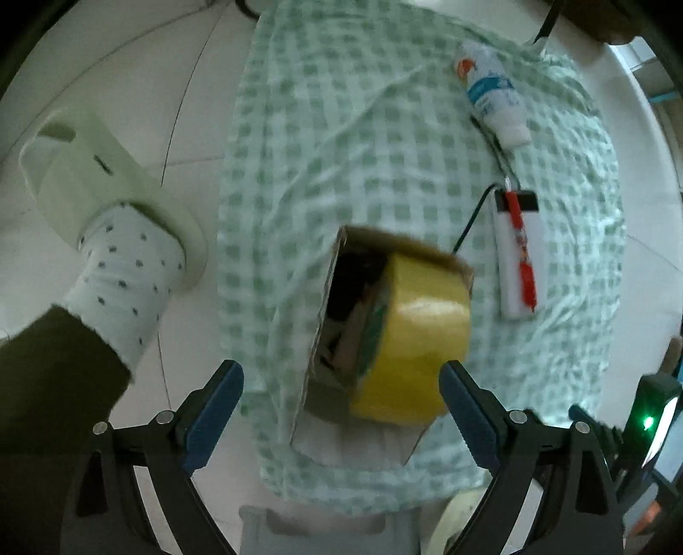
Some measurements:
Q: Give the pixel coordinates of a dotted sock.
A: (124,273)
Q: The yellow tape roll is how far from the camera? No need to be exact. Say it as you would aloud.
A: five inches
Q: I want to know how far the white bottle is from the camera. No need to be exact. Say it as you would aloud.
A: seven inches
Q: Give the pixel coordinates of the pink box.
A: not in frame
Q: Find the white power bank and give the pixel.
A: (513,255)
